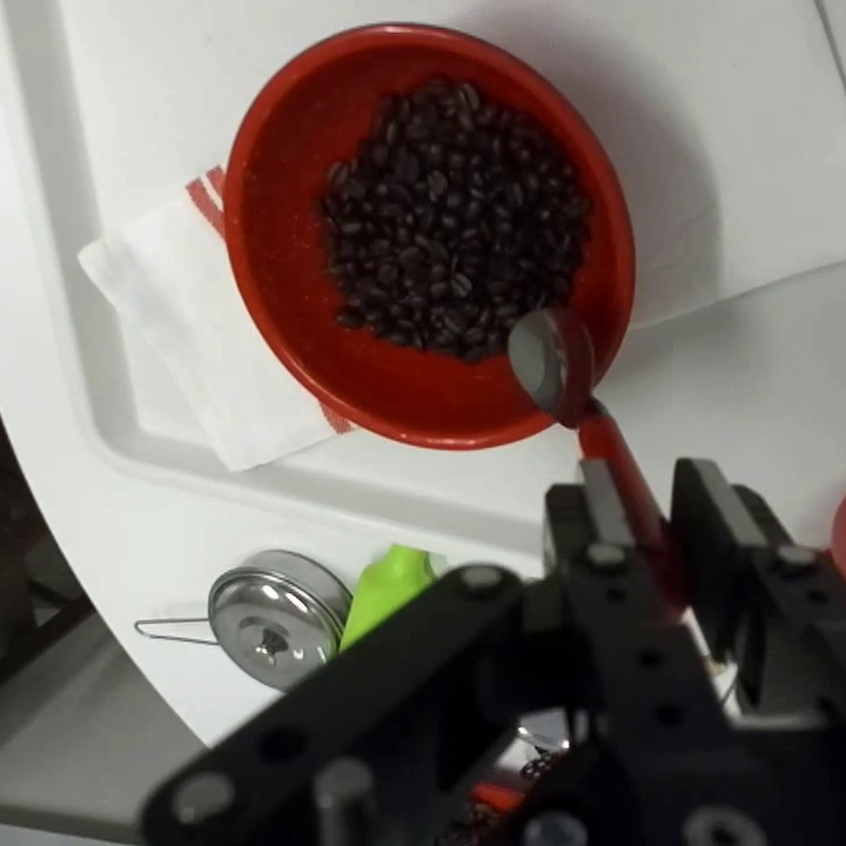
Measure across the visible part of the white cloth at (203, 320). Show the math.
Real span ≈ 13.6 cm
Endpoints: (149, 212), (273, 460)
Span in pixels = √((273 − 149)² + (460 − 212)²) = 277 px
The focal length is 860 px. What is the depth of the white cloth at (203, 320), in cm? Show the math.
Depth = focal length × real span / span in pixels = 860 × 13.6 / 277 = 42.2 cm
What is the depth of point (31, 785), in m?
1.28
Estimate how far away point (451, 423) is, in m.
0.36
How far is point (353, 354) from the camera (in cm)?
37.6
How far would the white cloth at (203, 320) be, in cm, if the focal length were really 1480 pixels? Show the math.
Depth = focal length × real span / span in pixels = 1480 × 13.6 / 277 = 72.7 cm
